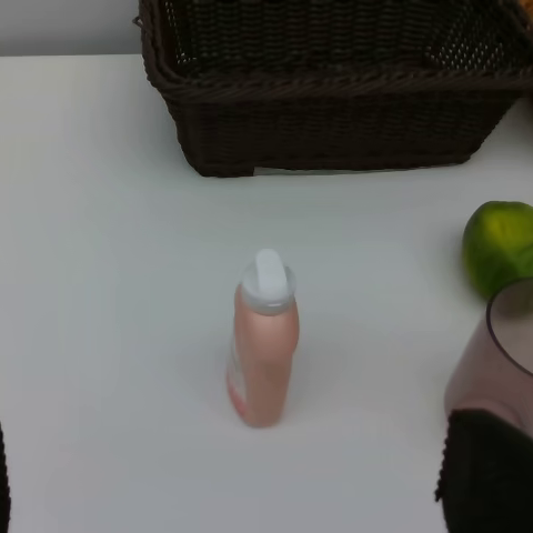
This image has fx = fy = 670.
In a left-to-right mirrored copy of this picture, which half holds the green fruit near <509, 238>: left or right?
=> Left
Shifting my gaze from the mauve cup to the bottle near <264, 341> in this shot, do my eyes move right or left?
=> Left
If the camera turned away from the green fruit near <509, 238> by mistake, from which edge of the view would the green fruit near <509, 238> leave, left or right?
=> Right
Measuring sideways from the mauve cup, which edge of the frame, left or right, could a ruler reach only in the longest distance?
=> Left
